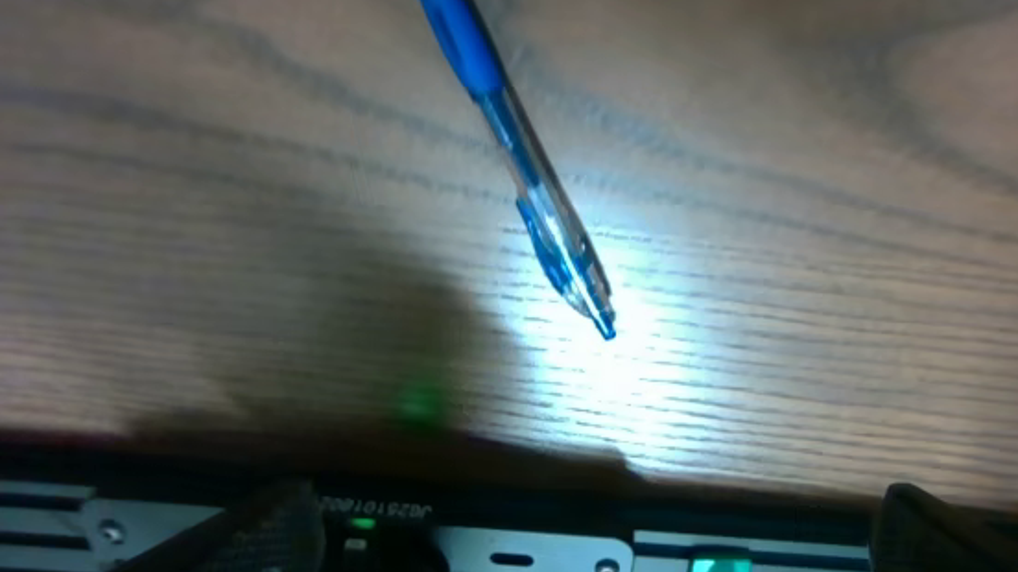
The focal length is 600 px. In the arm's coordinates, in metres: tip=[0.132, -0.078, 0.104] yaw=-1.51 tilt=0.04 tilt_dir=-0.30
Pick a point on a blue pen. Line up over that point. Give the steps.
Blue pen: at (563, 248)
Spot straight below the gripper: (583, 270)
Offset right in the picture ≈ -0.007 m
Offset up in the picture ≈ 0.008 m
Picture right, in the arm's axes = (cos(yaw), sin(yaw)) = (cos(-1.51), sin(-1.51)) = (0.061, -0.998)
Picture up, in the arm's axes = (-sin(yaw), cos(yaw)) = (0.998, 0.061)
Move = offset right × picture right + offset up × picture up = -0.007 × (0.061, -0.998) + 0.008 × (0.998, 0.061) = (0.008, 0.007) m
New position = tip + move = (0.132, -0.078) + (0.008, 0.007) = (0.140, -0.071) m
Distance to move = √(0.008² + 0.007²) = 0.011 m
Lined up to begin with (within 0.02 m)? 0.011 < 0.02, so yes
